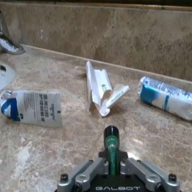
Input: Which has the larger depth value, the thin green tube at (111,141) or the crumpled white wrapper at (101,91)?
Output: the crumpled white wrapper
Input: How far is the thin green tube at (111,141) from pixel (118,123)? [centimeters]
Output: 8.4 centimeters
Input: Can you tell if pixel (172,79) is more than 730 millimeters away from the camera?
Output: no
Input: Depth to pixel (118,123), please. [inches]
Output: 11.6 inches
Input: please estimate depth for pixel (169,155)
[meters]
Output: 0.232 meters
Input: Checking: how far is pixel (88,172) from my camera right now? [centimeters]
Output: 14.5 centimeters
